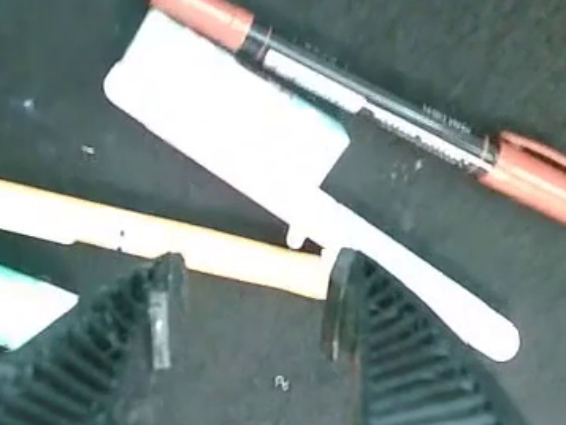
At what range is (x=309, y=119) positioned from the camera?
0.674ft

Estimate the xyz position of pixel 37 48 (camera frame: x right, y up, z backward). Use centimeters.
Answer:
(-6.9, 4.6, -19.4)

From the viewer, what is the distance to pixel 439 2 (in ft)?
0.658

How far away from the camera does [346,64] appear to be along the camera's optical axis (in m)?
0.204

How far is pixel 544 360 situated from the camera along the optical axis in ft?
0.801

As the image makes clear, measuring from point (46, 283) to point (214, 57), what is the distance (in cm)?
8.7

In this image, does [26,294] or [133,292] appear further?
[26,294]

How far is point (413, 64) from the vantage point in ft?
0.675

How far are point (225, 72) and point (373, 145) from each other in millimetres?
49

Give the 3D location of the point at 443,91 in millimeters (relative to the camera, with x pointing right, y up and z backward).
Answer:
(45, 35, -209)

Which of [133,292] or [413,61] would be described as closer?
[133,292]

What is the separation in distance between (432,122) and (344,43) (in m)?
0.033

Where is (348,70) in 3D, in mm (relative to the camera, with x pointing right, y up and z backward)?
(18, 40, -203)

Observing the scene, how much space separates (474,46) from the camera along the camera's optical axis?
0.206 metres

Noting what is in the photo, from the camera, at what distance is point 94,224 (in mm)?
206

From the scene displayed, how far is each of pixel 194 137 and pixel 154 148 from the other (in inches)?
0.50

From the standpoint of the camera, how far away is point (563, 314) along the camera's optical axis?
239 millimetres

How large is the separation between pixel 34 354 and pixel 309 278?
0.407 ft

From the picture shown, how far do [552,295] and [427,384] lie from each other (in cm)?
14.9

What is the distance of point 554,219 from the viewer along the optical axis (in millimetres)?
227

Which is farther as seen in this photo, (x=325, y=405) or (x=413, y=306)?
(x=325, y=405)
